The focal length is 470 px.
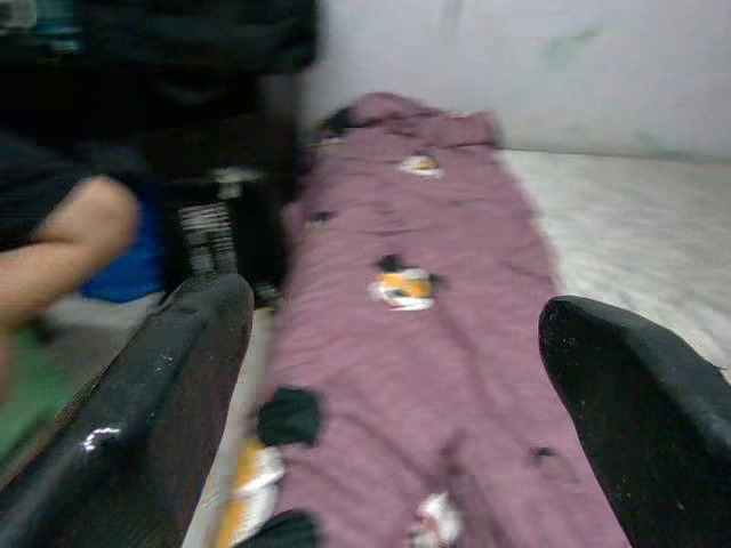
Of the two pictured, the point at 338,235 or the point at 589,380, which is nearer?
the point at 589,380

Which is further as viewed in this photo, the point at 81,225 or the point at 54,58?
the point at 54,58

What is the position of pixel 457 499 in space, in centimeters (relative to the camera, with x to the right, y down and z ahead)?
(7.1, 18.1, 37.0)

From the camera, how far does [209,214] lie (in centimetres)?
107.6

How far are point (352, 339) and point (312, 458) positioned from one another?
181 mm

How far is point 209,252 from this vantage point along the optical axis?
1.116 m

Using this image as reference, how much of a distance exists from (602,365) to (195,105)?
3.217 feet

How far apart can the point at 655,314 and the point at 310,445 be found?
1.834ft

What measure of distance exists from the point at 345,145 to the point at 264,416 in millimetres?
793

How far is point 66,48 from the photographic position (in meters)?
0.899

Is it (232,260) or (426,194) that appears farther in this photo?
(232,260)

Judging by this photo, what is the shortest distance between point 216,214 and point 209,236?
0.195 feet

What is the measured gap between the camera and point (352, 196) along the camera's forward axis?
36.51 inches

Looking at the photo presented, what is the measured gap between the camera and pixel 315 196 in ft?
3.358

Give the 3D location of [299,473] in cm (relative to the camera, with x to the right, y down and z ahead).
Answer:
(-6.6, 19.2, 44.4)

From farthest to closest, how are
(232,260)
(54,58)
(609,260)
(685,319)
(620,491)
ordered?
(232,260), (54,58), (609,260), (685,319), (620,491)

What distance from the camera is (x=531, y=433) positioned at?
47.7 cm

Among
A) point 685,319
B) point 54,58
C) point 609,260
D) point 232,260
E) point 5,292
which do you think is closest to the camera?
point 5,292

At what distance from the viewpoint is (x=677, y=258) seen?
84.8cm

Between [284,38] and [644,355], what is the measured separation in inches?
36.87

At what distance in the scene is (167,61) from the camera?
2.804 feet

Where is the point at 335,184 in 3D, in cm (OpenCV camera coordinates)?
(-7.1, -19.1, 99.2)

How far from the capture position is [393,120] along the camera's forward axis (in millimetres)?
1209
